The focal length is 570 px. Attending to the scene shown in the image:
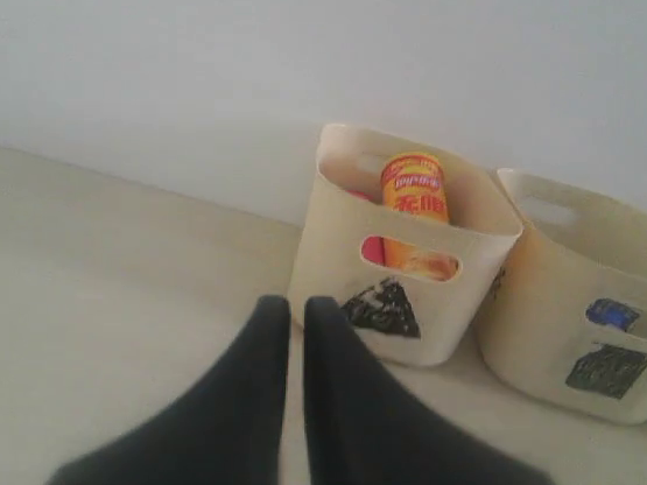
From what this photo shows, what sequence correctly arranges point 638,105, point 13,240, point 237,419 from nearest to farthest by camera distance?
point 237,419 < point 13,240 < point 638,105

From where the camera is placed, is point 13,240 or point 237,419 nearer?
point 237,419

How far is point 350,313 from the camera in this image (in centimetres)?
47.5

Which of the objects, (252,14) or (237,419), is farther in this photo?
(252,14)

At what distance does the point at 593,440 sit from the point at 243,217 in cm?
41.7

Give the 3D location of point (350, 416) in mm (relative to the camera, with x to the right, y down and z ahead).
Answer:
(3, 21, 71)

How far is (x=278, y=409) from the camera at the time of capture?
7.2 cm

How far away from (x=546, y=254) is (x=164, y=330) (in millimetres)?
311

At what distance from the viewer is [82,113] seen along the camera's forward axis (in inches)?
25.34

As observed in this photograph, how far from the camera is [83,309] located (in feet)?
1.504

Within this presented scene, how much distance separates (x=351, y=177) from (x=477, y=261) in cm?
24.8

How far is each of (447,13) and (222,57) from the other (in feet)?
0.787

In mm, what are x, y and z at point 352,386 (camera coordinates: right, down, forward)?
(4, 19, 79)

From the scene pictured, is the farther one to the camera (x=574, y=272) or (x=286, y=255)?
(x=286, y=255)

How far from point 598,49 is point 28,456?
0.603 m

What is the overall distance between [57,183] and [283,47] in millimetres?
295

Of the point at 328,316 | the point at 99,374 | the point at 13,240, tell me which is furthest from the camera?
the point at 13,240

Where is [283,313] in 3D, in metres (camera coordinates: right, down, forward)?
(-0.007, 0.013, 0.104)

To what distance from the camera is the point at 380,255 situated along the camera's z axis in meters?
0.468

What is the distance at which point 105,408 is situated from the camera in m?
0.378

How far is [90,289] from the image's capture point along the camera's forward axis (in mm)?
484

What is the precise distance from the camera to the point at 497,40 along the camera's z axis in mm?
586

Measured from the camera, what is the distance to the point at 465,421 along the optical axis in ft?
1.537
